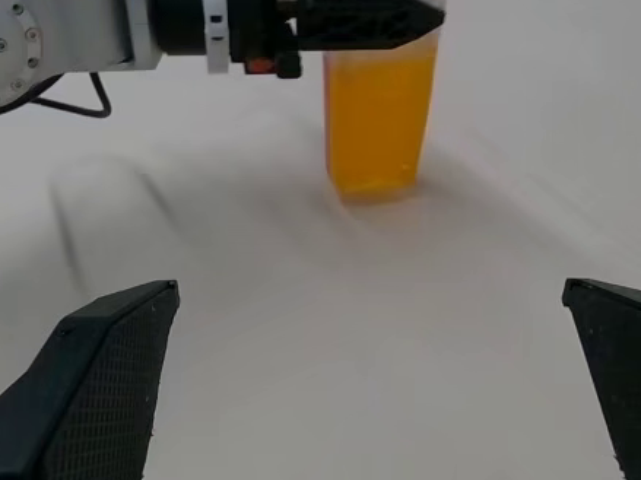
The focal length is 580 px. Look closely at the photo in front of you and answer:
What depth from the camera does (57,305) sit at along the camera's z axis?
1.016 feet

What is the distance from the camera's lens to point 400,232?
348 mm

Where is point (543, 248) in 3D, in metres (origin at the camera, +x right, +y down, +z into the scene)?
(0.128, 0.005, 0.333)

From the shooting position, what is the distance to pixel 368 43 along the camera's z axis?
11.45 inches

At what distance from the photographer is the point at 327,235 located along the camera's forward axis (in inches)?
13.68

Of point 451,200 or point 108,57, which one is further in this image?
point 451,200

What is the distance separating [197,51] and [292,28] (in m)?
0.052

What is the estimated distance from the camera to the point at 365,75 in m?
0.319

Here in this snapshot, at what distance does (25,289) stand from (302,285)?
156 millimetres

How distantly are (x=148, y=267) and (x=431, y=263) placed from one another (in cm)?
16.1

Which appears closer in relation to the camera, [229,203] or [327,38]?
[327,38]

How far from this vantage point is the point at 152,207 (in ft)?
1.226

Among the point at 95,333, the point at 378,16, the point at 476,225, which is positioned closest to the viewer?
the point at 95,333

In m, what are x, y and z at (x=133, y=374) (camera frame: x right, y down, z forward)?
(-0.026, 0.019, 0.079)

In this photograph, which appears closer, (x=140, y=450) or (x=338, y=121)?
(x=140, y=450)

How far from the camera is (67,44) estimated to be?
27.2 cm

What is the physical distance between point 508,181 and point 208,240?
0.199 metres

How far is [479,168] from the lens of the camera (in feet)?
1.301

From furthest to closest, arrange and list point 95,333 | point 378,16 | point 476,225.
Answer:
point 476,225 → point 378,16 → point 95,333

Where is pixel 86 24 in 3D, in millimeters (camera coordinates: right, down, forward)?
(-111, -103, 271)

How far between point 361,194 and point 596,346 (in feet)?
0.947

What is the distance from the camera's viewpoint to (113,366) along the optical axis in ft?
0.239

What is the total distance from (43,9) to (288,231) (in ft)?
0.565
